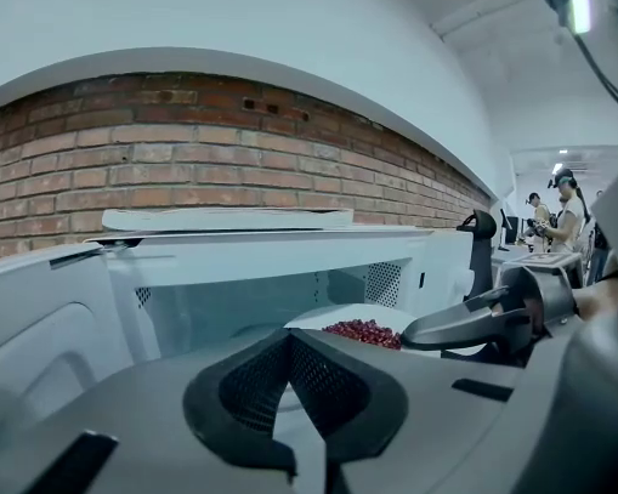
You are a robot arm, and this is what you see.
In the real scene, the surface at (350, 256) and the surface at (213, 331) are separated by 0.323 m, point to point.
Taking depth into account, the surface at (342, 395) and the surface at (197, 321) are 0.353 m apart.
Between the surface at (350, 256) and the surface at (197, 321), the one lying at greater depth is the surface at (197, 321).
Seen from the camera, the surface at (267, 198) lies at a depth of 0.520 m.
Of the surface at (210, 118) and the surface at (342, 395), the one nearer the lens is the surface at (342, 395).
